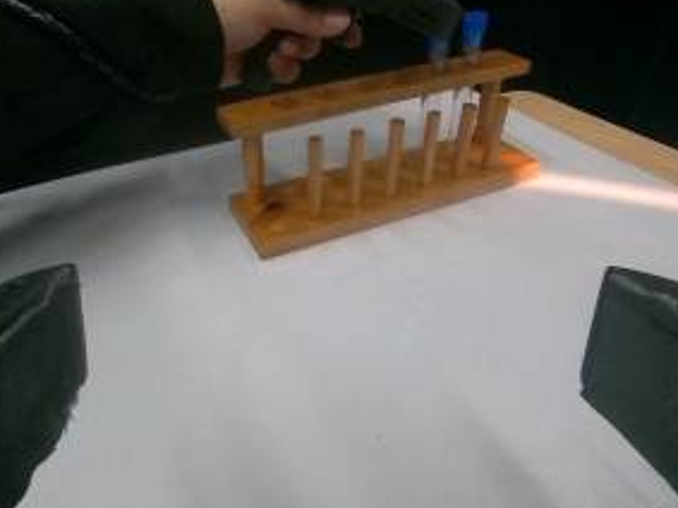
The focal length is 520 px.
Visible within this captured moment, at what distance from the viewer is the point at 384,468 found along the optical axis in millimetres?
234

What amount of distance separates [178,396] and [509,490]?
0.159m

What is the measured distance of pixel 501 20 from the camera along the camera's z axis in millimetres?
1433

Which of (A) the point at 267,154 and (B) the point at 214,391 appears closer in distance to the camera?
(B) the point at 214,391

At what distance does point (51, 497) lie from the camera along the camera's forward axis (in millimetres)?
215

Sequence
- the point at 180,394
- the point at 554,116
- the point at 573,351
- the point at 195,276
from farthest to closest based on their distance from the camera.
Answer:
the point at 554,116 → the point at 195,276 → the point at 573,351 → the point at 180,394

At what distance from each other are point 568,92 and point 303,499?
1.518 metres

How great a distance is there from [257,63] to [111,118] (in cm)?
10.9

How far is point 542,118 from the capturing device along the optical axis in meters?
0.582

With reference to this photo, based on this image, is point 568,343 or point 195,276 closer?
point 568,343

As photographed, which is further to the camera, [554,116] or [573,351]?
[554,116]

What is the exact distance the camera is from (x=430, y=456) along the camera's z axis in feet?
0.788

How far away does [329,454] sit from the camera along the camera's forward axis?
0.239m

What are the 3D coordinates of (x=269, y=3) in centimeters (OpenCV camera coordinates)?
(-4.5, -16.2, 33.4)

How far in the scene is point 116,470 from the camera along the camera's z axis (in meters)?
0.227

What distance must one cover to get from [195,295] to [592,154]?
1.181 ft

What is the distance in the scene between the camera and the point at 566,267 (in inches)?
13.79

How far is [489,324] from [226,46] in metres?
0.245

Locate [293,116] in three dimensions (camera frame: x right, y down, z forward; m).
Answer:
(-0.030, -0.089, 0.337)

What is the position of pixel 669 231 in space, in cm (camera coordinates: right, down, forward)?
(22.5, -1.6, 38.4)

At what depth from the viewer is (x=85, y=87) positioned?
308 mm

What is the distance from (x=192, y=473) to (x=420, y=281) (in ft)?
0.585

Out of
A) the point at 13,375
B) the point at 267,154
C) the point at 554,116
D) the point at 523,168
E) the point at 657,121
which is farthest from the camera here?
the point at 657,121
